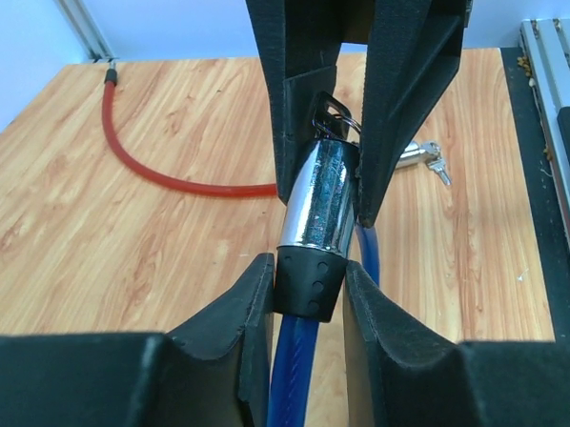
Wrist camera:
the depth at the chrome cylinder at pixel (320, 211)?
Its depth is about 133 millimetres.

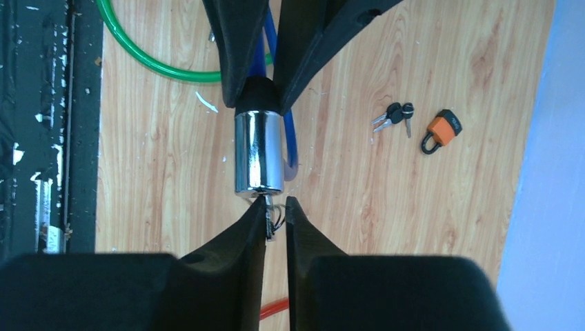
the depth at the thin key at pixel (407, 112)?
Its depth is about 441 millimetres.

